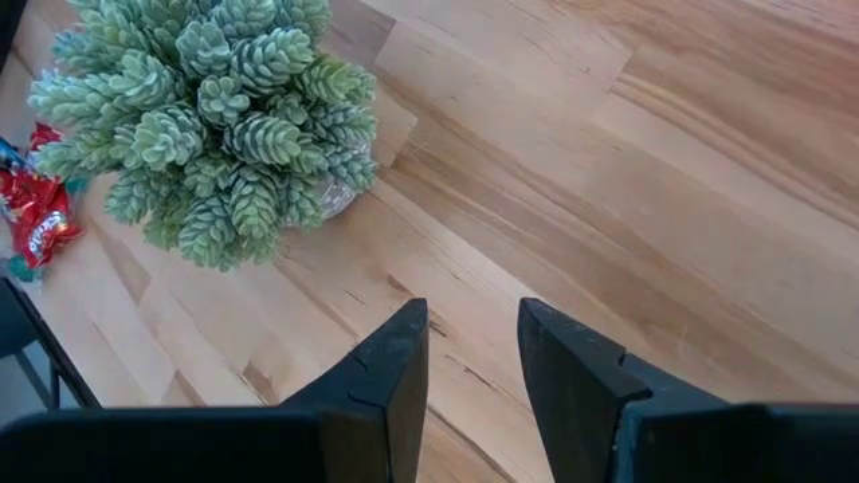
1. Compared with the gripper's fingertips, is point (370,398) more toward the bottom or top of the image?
Point (370,398) is nearer the bottom of the image than the gripper's fingertips.
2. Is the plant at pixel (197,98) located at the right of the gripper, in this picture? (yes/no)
No.
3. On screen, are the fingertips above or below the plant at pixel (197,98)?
The fingertips appear below the plant at pixel (197,98) in the image.
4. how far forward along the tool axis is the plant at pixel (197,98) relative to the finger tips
Still 3.4 in.
